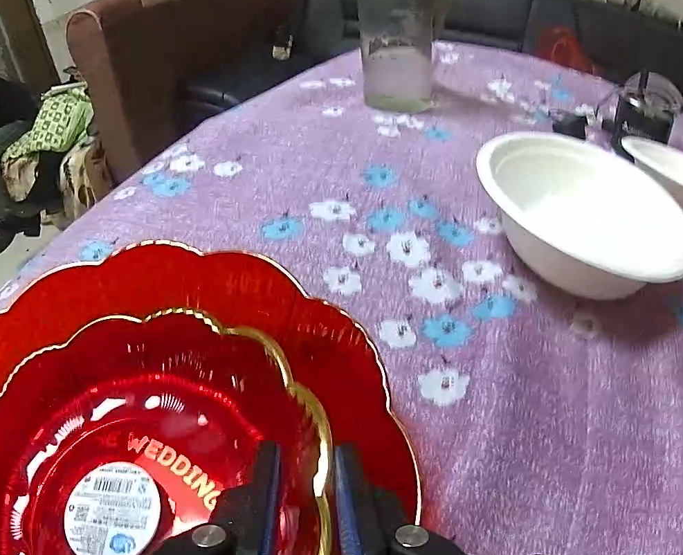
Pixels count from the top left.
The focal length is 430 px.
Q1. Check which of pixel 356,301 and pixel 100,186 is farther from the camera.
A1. It would be pixel 100,186.

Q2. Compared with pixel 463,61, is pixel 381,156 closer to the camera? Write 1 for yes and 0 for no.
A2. 1

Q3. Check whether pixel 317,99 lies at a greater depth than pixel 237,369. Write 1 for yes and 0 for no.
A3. 1

